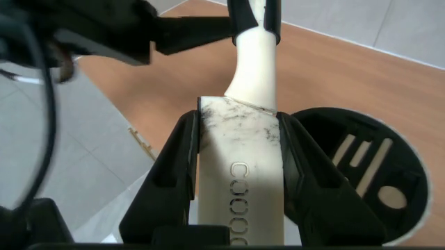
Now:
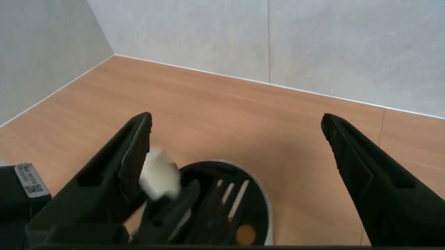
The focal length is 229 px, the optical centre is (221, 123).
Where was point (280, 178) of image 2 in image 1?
hidden
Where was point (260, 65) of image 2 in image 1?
[370, 24]
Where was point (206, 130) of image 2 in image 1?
[291, 88]
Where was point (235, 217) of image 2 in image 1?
[377, 175]
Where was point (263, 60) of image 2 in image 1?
[376, 18]
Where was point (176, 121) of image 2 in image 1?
hidden
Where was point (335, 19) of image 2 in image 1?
out of view
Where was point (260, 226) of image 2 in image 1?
[413, 193]
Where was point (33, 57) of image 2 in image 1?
out of view
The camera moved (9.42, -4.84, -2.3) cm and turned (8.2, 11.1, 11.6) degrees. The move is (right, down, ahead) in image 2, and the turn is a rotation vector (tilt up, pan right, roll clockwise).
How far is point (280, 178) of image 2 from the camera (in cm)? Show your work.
Match in image 1: hidden, so can't triangulate
Depth by eye: about 49.2 cm
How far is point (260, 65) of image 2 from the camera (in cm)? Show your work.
Match in image 1: (370, 24)
Lens distortion: small
With the camera's turn undone = (370, 24) rotated by (-8.2, -11.1, -11.6) degrees = (292, 48)
Parallax in x = 292 - 260 = 32 px
Pixels from centre = 292 - 221 = 71 px
Depth = (focal length * move right - pixels from centre * move ahead) / parallax = (229 * 9.42 - 71 * (-2.3)) / 32 = (2157.18 - (-163.3)) / 32 = 2320.48 / 32 = 72.5 cm
